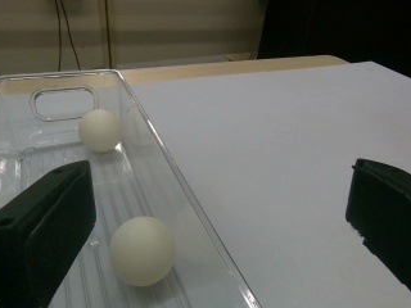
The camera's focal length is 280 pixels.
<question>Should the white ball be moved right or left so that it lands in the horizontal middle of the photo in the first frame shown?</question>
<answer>right</answer>
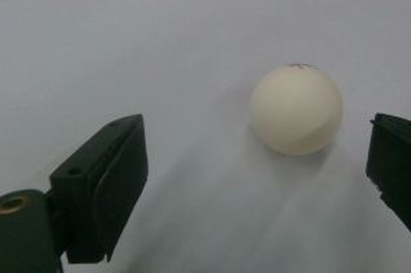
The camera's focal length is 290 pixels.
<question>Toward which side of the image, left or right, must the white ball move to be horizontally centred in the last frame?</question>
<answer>left</answer>
